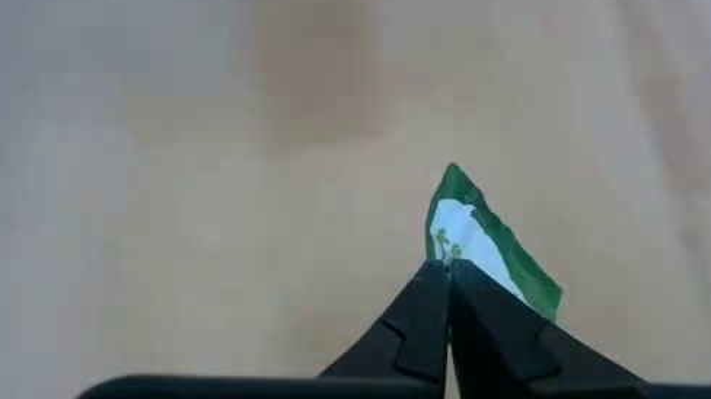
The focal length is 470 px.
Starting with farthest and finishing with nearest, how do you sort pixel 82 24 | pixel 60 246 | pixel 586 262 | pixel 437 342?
pixel 82 24 → pixel 60 246 → pixel 586 262 → pixel 437 342

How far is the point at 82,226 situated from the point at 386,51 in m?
0.128

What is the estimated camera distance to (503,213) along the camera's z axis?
15.7 cm

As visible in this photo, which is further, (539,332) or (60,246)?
(60,246)

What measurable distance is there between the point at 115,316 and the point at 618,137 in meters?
0.185

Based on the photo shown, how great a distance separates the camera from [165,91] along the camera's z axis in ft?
0.606

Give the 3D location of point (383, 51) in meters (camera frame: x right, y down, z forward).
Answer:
(0.011, -0.056, 0.177)

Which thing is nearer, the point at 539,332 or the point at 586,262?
the point at 539,332

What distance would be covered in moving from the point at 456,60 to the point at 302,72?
58 millimetres

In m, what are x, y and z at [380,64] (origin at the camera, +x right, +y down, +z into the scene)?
(0.010, -0.050, 0.176)

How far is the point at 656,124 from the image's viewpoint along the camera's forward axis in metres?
0.157

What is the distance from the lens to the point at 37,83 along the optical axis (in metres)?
0.193

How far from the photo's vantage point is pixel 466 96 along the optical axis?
168 millimetres

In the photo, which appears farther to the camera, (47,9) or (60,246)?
(47,9)

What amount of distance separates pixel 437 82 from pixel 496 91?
0.070 ft

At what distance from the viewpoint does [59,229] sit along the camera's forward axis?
178mm

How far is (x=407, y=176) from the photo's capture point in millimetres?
165

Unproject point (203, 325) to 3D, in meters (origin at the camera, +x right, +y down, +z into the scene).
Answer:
(-0.051, 0.043, 0.162)

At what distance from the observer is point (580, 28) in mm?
169

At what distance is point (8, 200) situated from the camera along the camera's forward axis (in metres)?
0.183

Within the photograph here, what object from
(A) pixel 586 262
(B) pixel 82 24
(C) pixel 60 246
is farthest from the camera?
(B) pixel 82 24

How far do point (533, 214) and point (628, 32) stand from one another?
0.257 ft

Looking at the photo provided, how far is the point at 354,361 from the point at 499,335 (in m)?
0.022
